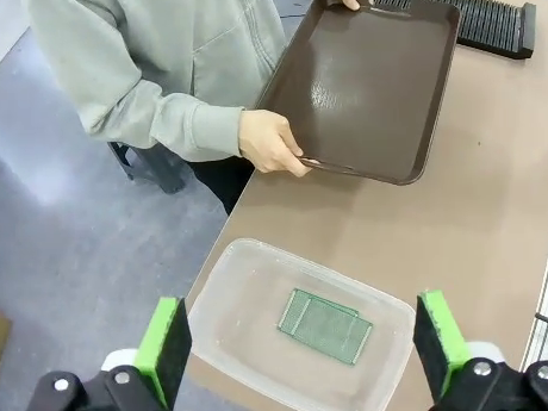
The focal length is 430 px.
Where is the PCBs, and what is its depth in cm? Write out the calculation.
Position in the image: (325, 327)
Endpoints: (285, 308), (366, 344)
Span in pixels = √((366 − 285)² + (344 − 308)²) = 89 px
Physical span ≈ 15.0 cm
Depth = focal length × physical span ÷ span in pixels = 430 × 15.0 ÷ 89 = 72.5 cm
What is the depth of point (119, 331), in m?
1.586
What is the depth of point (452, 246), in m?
0.730
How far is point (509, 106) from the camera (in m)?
0.856
